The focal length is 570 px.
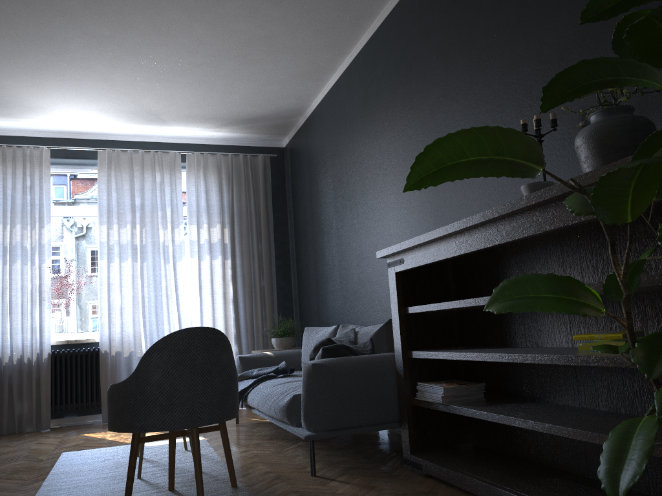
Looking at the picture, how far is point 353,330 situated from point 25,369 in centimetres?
344

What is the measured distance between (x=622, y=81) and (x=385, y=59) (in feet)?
10.3

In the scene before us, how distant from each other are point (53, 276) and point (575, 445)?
5.36m

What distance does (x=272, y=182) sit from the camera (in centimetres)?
670

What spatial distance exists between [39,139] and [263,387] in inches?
149

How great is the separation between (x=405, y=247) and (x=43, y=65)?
3.48 m

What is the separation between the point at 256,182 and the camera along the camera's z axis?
6.48 meters

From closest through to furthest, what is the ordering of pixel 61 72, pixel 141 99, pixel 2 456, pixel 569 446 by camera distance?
pixel 569 446
pixel 2 456
pixel 61 72
pixel 141 99

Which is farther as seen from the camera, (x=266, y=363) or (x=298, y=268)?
(x=298, y=268)

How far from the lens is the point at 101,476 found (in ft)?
10.9

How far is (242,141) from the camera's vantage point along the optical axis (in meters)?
6.63

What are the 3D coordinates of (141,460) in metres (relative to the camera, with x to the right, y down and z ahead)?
(-1.07, 1.15, 3.24)

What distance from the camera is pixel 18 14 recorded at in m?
3.85

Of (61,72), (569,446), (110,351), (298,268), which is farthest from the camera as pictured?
(298,268)

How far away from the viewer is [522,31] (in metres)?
2.70

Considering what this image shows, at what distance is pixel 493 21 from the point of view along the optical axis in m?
2.92

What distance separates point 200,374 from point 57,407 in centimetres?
366

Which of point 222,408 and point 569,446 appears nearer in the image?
point 569,446

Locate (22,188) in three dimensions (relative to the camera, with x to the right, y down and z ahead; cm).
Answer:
(-303, -68, 564)

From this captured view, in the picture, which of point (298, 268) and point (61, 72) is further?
point (298, 268)

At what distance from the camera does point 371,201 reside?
4.42 meters

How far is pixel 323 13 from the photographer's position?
13.5 ft

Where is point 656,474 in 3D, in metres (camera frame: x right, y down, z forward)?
(1.14, 0.76, 2.01)
